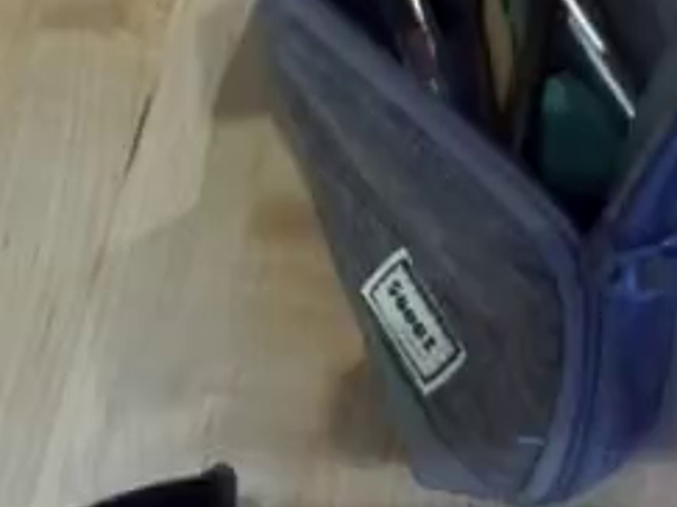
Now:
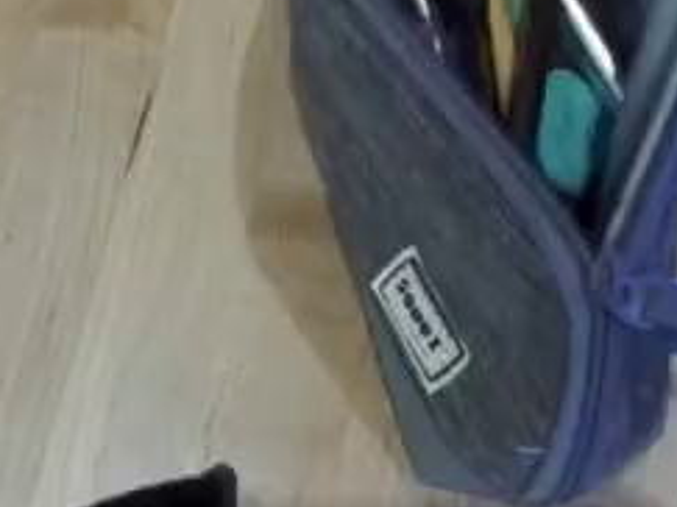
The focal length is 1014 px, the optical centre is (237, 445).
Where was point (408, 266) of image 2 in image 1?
[399, 268]
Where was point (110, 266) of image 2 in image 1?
[108, 268]
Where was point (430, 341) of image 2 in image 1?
[425, 341]
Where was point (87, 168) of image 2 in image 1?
[86, 171]
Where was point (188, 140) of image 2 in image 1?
[186, 143]
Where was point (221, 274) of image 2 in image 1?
[220, 276]
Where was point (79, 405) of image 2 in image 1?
[78, 407]
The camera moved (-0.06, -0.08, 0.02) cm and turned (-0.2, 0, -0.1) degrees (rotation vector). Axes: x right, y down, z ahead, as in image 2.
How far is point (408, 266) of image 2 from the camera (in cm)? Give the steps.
Same point in image 1: (399, 268)
Lens distortion: small
Without the rotation = (399, 268) rotated by (0.2, 0, 0.1) degrees = (399, 265)
Shift in x = 399 - 408 = -9 px, too small to triangulate
Estimated depth: about 28.0 cm
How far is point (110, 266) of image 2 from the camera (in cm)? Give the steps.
Same point in image 1: (108, 268)
Lens distortion: small
Without the rotation = (108, 268) rotated by (0.2, 0, 0.1) degrees = (108, 264)
Shift in x = 108 - 110 = -2 px, too small to triangulate
Estimated depth: about 33.8 cm
